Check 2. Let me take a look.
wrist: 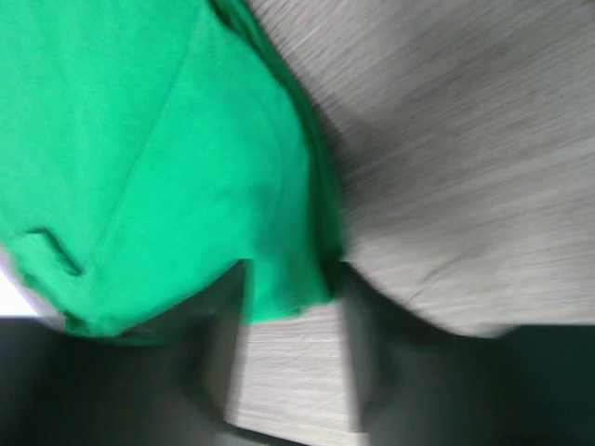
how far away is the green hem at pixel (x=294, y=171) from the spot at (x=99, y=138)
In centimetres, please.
About 15.6 cm
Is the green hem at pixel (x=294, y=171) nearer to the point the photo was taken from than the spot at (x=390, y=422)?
No
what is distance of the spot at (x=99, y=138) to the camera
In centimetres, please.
About 23.8 cm
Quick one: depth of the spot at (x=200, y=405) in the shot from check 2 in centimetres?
About 7.2 cm
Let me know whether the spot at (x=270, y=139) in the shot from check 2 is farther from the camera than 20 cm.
No
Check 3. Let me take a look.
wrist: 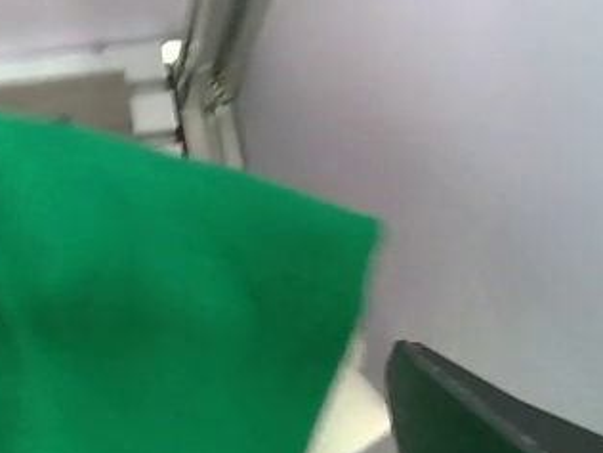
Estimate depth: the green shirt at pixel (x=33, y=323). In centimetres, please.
About 20.1 cm
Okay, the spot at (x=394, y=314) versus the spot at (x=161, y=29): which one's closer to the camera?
The spot at (x=394, y=314)
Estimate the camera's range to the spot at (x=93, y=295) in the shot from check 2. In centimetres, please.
About 42.0 cm
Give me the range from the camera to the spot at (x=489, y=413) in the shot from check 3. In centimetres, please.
About 10.6 cm
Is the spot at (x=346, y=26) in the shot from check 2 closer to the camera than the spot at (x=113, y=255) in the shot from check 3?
Yes
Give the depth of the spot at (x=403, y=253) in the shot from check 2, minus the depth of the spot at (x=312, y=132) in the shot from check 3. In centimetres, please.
-16.5 cm
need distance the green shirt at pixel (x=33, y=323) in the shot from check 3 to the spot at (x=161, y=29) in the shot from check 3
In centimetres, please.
About 24.4 cm
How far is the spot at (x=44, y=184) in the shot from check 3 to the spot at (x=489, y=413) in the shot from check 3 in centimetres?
About 14.9 cm
